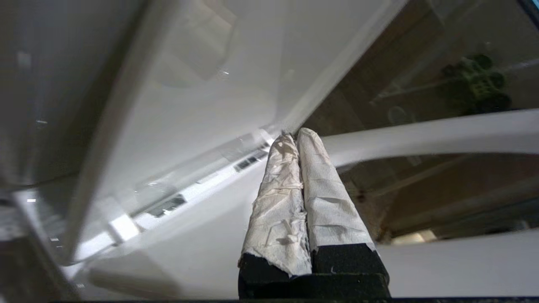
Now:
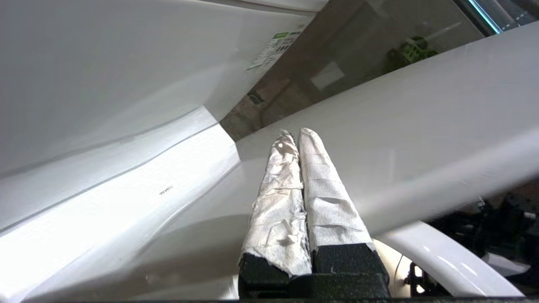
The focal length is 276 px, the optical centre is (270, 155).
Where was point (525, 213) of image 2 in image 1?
out of view
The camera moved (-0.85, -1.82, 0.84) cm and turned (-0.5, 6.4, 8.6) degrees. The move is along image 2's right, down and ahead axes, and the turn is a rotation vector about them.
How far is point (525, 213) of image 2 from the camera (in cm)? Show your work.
In image 1: out of view, so can't triangulate
Depth by eye ≈ 54.1 cm
